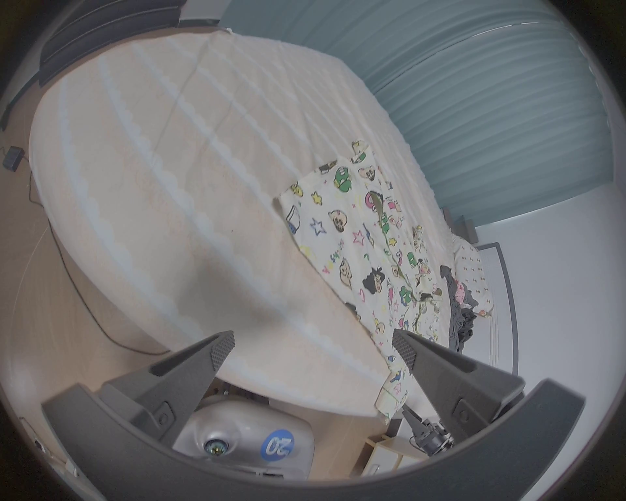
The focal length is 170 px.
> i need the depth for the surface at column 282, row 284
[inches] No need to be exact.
7 inches from the camera.
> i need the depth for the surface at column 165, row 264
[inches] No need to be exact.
5 inches from the camera.
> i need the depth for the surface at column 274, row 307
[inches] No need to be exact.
7 inches from the camera.
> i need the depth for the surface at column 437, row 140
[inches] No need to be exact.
41 inches from the camera.
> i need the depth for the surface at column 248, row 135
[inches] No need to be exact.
8 inches from the camera.
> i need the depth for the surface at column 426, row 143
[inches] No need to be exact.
44 inches from the camera.
